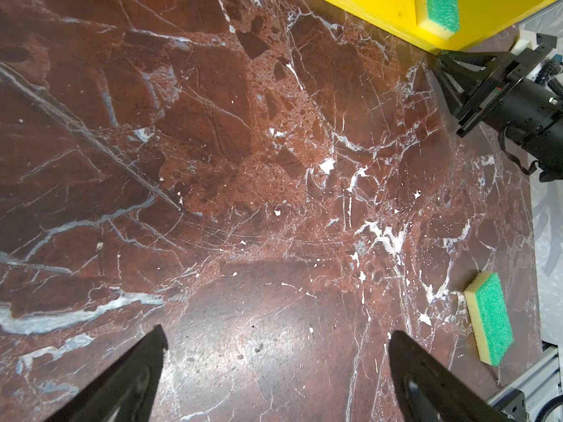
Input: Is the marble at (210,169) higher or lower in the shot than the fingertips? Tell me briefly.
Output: In the shot, the marble at (210,169) appears higher than the fingertips.
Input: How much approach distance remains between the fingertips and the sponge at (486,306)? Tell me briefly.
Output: 19.4 centimetres more.
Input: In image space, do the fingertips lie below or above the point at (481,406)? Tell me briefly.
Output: The fingertips appear above the point at (481,406) in the picture.
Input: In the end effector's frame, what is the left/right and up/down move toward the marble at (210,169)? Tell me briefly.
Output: Approximately 5.4 centimetres left and 2.8 centimetres up.
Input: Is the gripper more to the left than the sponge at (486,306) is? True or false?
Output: True.
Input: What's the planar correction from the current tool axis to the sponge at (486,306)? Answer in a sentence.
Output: Move the gripper 32.1 centimetres right and 19.6 centimetres down.
